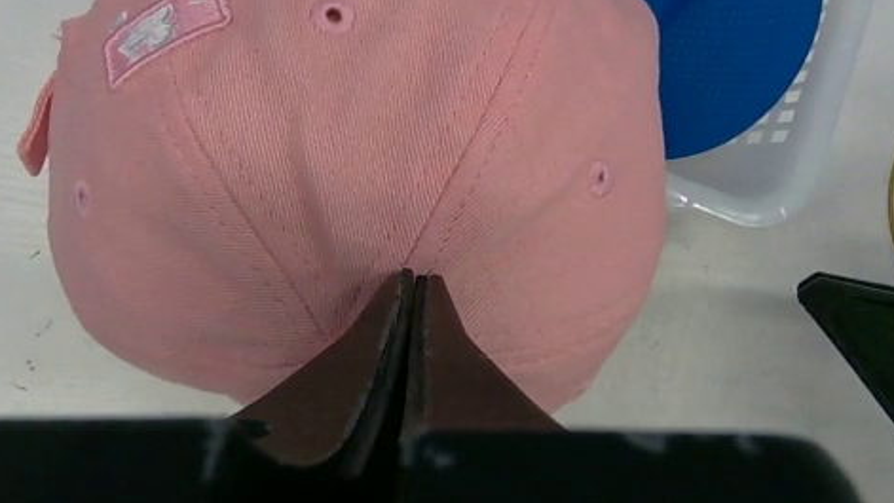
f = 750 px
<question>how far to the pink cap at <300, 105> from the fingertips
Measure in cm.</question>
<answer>4.2 cm.</answer>
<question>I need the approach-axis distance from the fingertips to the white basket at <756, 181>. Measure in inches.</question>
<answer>5.7 in.</answer>
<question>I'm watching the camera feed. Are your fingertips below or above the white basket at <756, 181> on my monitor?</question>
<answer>Below.</answer>
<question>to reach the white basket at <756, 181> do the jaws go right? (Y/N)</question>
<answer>Y.</answer>
